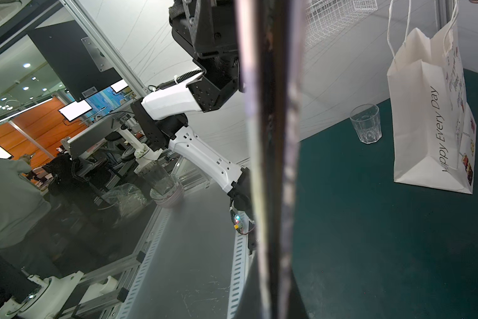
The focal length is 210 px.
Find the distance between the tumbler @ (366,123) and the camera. 0.630 meters.
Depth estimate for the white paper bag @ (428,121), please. 0.410 meters.
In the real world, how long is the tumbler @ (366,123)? 0.121 meters.
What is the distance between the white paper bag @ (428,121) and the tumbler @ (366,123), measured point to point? 0.221 meters.
